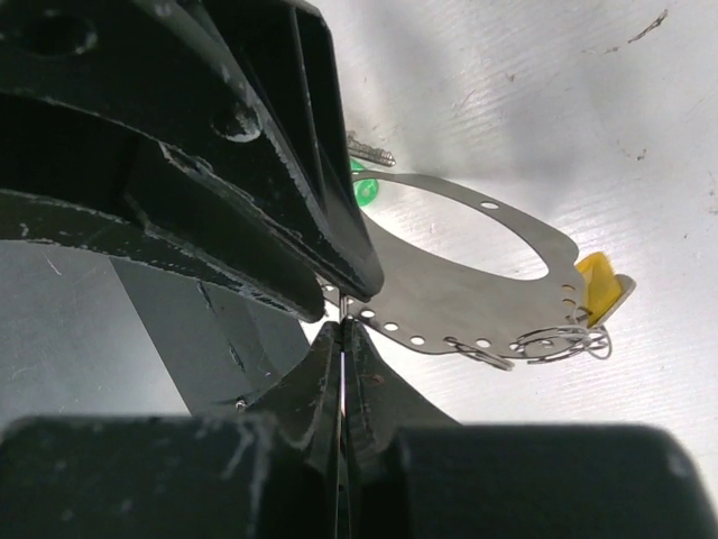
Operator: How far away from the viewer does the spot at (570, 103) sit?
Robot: Roughly 235 mm.
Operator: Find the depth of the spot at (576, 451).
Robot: Roughly 32 mm.
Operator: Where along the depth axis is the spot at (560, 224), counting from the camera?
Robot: Roughly 252 mm.
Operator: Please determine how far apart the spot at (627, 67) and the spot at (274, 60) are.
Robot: Roughly 187 mm.
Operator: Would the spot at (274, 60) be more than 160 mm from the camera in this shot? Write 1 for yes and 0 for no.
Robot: 0
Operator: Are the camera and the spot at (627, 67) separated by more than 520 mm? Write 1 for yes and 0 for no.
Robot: 0
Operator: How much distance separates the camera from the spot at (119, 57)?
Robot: Roughly 60 mm.
